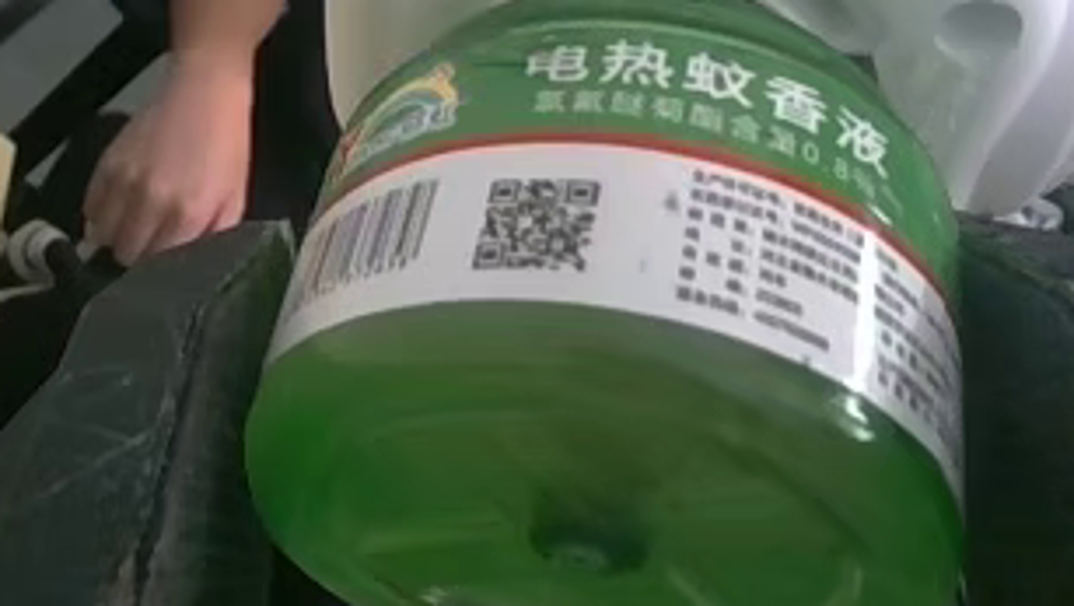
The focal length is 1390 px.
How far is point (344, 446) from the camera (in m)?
0.075
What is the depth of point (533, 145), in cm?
7.4
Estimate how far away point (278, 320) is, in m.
0.080
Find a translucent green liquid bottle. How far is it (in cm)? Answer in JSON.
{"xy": [606, 415], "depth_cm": 6.9}
